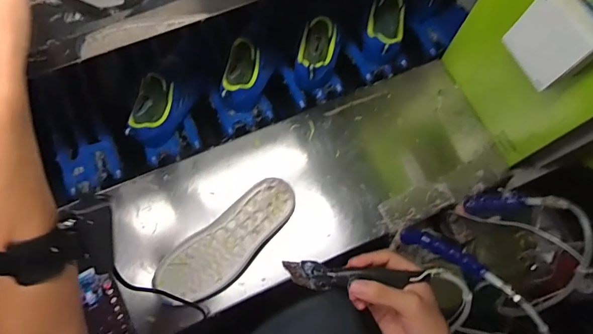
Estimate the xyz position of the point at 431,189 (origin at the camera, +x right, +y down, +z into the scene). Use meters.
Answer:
(0.217, 0.036, 0.630)

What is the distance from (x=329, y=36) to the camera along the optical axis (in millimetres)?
678

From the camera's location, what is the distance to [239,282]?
1.926 feet

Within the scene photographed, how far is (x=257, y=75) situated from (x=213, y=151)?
0.496 ft

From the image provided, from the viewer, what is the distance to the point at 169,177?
0.63 metres

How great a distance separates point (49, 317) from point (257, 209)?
0.31 m

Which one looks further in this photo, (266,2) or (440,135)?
(440,135)

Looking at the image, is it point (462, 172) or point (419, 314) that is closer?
point (419, 314)

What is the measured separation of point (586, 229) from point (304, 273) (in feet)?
0.97

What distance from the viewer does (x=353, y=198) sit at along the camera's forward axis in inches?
24.67

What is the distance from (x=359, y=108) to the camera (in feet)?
2.19

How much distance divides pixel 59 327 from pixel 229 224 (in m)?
0.28

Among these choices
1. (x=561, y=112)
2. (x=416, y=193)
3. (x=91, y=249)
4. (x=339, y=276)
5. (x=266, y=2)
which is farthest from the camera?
(x=266, y=2)

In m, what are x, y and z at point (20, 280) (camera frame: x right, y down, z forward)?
(-0.220, 0.090, 0.312)

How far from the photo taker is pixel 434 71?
699 mm

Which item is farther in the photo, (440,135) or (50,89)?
(440,135)

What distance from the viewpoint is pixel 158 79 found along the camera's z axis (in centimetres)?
62.3

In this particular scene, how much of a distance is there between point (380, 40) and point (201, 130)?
46.4 centimetres

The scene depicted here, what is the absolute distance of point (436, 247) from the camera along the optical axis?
1.722 ft

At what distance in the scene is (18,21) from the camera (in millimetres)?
286

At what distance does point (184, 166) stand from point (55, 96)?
0.27 meters

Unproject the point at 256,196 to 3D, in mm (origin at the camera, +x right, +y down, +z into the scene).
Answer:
(-62, 45, 603)

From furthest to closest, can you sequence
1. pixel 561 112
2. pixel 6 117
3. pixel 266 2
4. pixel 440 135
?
pixel 440 135 → pixel 266 2 → pixel 561 112 → pixel 6 117
